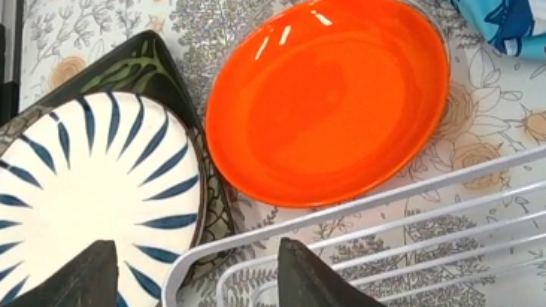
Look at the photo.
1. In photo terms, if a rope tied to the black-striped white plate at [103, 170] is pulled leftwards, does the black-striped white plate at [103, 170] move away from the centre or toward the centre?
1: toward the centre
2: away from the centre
2
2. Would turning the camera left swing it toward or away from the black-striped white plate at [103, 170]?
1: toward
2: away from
1
